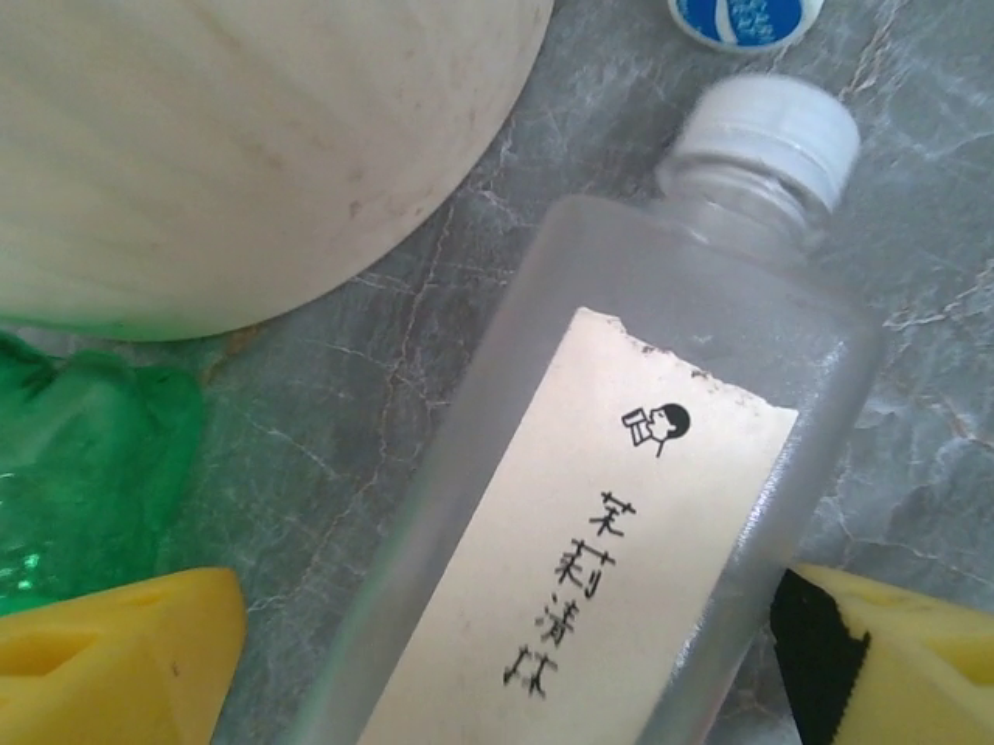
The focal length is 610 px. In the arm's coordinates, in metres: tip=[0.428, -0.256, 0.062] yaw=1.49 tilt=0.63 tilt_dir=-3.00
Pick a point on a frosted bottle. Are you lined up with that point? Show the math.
Frosted bottle: at (622, 512)
Going straight down, the gripper lands at: (497, 599)
Offset right in the image ≈ 0.019 m
Offset up in the image ≈ 0.014 m
Image right, in the arm's axes = (cos(yaw), sin(yaw)) = (cos(1.49), sin(1.49)) = (0.081, 0.997)
Image up, in the arm's axes = (-sin(yaw), cos(yaw)) = (-0.997, 0.081)
Move = offset right · image right + offset up · image up = 0.019 · (0.081, 0.997) + 0.014 · (-0.997, 0.081) = (-0.012, 0.020) m
Goal = tip + move = (0.428, -0.256) + (-0.012, 0.020) = (0.416, -0.236) m
Distance to move = √((-0.012)² + 0.020²) = 0.023 m
Lined up (within 0.02 m)? 0.023 ≥ 0.02, so no
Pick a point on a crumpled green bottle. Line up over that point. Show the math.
Crumpled green bottle: at (78, 450)
Going straight down, the gripper lands at: (497, 599)
Offset right in the image ≈ -0.096 m
Offset up in the image ≈ 0.024 m
Image right, in the arm's axes = (cos(yaw), sin(yaw)) = (cos(1.49), sin(1.49)) = (0.081, 0.997)
Image up, in the arm's axes = (-sin(yaw), cos(yaw)) = (-0.997, 0.081)
Move = offset right · image right + offset up · image up = -0.096 · (0.081, 0.997) + 0.024 · (-0.997, 0.081) = (-0.032, -0.094) m
Goal = tip + move = (0.428, -0.256) + (-0.032, -0.094) = (0.396, -0.350) m
Distance to move = √((-0.032)² + (-0.094)²) = 0.099 m
Already lined up (within 0.02 m)? 0.099 ≥ 0.02, so no
